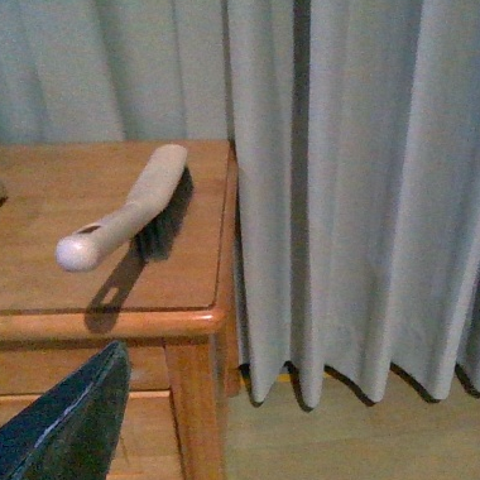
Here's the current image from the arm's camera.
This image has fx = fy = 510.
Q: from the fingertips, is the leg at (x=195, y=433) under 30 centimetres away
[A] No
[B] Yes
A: A
